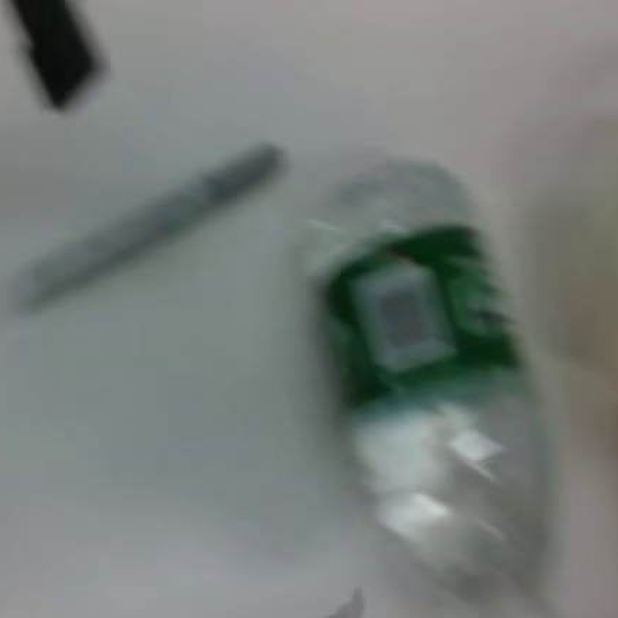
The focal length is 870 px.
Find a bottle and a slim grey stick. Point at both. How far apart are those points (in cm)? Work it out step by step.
Bottle: at (385, 324), depth ≈ 28.3 cm
Slim grey stick: at (108, 247), depth ≈ 32.5 cm
Gap across the image ≈ 10.0 cm
Depth gap = 32.5 − 28.3 = 4.2 cm
Straight-line distance = √(gap across the image² + depth gap²) = √(10.0² + 4.2²) = 10.8 cm
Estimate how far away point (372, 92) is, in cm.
36.6
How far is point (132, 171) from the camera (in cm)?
33.8
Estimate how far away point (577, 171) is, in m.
0.365
